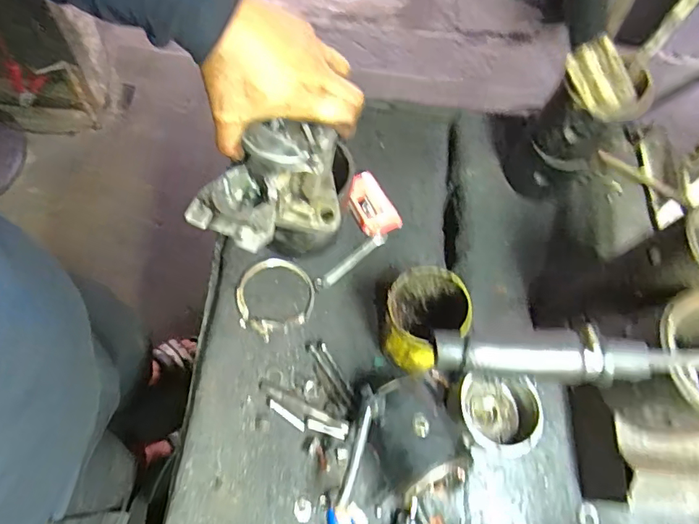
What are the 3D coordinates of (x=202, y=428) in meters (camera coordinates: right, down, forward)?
(-0.151, 0.171, 0.492)

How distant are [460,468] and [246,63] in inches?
14.62

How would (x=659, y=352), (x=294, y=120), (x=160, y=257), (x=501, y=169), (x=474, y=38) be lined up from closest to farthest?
(x=659, y=352), (x=294, y=120), (x=501, y=169), (x=160, y=257), (x=474, y=38)

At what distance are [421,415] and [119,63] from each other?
4.522 feet

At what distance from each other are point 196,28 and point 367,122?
31.9cm

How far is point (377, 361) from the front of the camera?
53.5cm

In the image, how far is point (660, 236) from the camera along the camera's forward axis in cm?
41.1

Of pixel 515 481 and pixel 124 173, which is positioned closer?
pixel 515 481

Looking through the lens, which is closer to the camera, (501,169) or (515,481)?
(515,481)

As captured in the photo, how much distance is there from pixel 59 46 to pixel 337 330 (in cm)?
107.6

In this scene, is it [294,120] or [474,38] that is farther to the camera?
[474,38]

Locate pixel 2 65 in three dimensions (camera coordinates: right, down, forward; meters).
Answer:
(-0.847, -0.480, 1.128)

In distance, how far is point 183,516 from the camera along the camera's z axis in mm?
456

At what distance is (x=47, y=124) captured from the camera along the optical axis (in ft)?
4.29

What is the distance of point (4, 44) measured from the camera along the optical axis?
1083 mm

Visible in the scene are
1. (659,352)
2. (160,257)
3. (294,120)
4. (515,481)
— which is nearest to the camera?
(659,352)

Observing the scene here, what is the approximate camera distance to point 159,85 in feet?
4.66

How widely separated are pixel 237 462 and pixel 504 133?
491 millimetres

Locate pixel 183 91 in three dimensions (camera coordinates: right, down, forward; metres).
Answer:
(-0.490, -0.503, 1.406)

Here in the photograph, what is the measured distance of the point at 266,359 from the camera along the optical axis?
53.1 centimetres

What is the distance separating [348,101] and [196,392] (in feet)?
1.09

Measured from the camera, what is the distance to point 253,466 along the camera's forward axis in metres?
0.48

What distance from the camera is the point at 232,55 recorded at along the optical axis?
0.36 m
